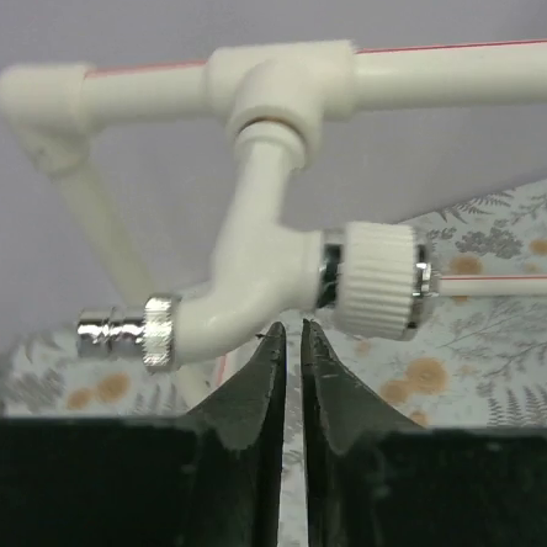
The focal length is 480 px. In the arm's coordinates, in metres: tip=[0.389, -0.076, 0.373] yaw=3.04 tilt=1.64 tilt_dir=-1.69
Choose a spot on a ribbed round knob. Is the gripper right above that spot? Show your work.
Ribbed round knob: pixel (377, 279)
Spot straight below the gripper: below the image
Gap right in the image ≈ 0.026 m
Gap up in the image ≈ 0.009 m
Image right, in the arm's axes = (cos(yaw), sin(yaw)) = (cos(3.04), sin(3.04)) = (-0.995, 0.101)
Image up, in the arm's axes = (-sin(yaw), cos(yaw)) = (-0.101, -0.995)
Move = gap right · image right + gap up · image up = 0.026 · (-0.995, 0.101) + 0.009 · (-0.101, -0.995) = (-0.027, -0.006) m
Target = tip + move = (0.389, -0.076) + (-0.027, -0.006) = (0.362, -0.082) m
Length of the move = √((-0.027)² + (-0.006)²) = 0.028 m
Lined up (within 0.02 m)? 0.028 ≥ 0.02, so no
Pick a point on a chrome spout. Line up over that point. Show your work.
Chrome spout: pixel (117, 334)
Spot straight below the gripper: below the image
Gap right in the image ≈ -0.048 m
Gap up in the image ≈ -0.008 m, ignoring height (the point only appears above the landing spot because of the viewpoint)
Image right, in the arm's axes = (cos(yaw), sin(yaw)) = (cos(3.04), sin(3.04)) = (-0.995, 0.101)
Image up, in the arm's axes = (-sin(yaw), cos(yaw)) = (-0.101, -0.995)
Move = gap right · image right + gap up · image up = -0.048 · (-0.995, 0.101) + (-0.008) · (-0.101, -0.995) = (0.049, 0.003) m
Target = tip + move = (0.389, -0.076) + (0.049, 0.003) = (0.438, -0.073) m
Length of the move = √(0.049² + 0.003²) = 0.049 m
Lined up before the move (within 0.02 m)? 0.049 ≥ 0.02, so no
